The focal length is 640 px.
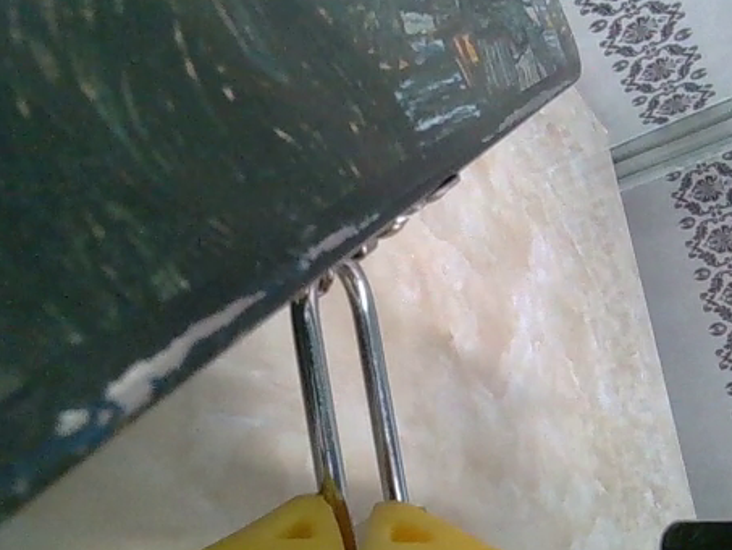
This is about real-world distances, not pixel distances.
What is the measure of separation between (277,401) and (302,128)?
0.372 ft

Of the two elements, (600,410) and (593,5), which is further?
(593,5)

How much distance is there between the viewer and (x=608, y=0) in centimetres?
55.3

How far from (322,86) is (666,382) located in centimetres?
65.2

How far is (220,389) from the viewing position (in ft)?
0.49

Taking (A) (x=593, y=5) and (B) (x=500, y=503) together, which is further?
(A) (x=593, y=5)

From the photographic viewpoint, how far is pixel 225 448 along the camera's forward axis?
0.477ft

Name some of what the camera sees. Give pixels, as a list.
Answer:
- shackle (353, 379)

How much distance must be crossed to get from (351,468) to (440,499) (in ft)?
0.16

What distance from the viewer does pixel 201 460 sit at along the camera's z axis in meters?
0.14

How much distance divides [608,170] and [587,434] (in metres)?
0.36

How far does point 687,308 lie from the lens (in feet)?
2.12

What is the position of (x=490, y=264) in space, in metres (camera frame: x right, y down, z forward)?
(0.060, -0.005, 0.312)

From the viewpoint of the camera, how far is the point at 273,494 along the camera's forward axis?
0.503ft

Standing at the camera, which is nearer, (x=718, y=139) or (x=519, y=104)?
(x=519, y=104)

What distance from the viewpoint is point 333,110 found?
0.07 meters

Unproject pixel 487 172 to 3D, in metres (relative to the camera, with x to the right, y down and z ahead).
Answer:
(0.065, -0.055, 0.349)

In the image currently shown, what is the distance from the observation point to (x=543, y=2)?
0.456 feet
